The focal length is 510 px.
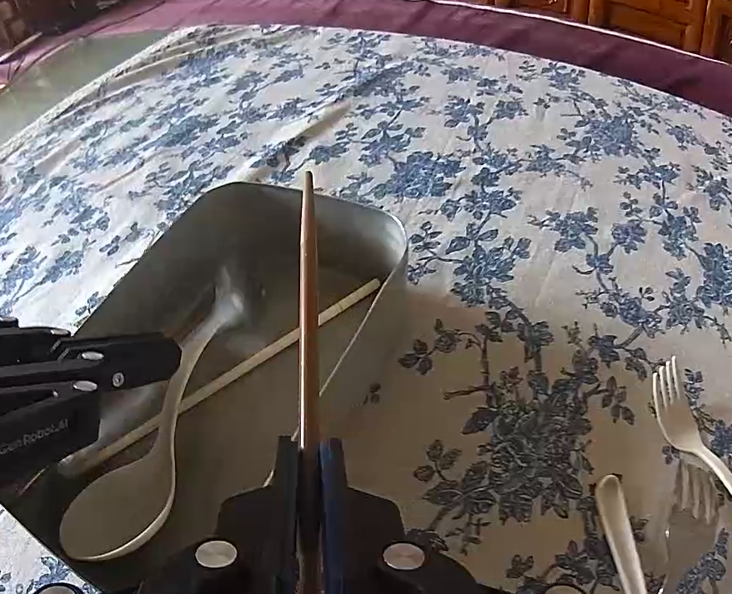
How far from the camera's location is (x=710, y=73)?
768 millimetres

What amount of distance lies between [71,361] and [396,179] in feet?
0.863

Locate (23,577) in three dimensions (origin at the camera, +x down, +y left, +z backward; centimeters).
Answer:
(13.4, 16.1, -17.8)

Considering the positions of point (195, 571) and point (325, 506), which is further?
point (325, 506)

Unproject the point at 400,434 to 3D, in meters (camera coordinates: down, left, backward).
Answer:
(0.063, -0.017, -0.230)

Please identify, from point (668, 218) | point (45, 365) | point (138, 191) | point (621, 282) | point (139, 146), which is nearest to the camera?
point (45, 365)

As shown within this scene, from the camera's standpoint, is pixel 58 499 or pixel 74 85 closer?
pixel 58 499

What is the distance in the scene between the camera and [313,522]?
0.344 feet

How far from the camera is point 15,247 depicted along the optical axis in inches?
13.72

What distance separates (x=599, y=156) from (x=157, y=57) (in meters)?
0.545

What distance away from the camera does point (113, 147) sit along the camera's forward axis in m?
0.438

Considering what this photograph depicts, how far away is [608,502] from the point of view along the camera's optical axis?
19.5 cm

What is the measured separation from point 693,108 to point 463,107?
27.0 cm

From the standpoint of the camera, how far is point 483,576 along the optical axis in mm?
183

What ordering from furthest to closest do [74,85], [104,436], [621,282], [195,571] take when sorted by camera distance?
[74,85] → [621,282] → [104,436] → [195,571]

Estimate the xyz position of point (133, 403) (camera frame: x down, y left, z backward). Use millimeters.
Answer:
(54, 119, -241)

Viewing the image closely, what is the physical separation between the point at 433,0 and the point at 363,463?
1105mm

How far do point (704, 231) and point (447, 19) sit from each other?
2.589ft

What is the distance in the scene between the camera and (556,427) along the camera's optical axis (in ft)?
0.744

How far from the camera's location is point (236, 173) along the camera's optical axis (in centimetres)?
38.1

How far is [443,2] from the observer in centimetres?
100.6

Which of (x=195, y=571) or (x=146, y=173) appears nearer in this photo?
(x=195, y=571)

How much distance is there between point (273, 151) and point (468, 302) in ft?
0.689
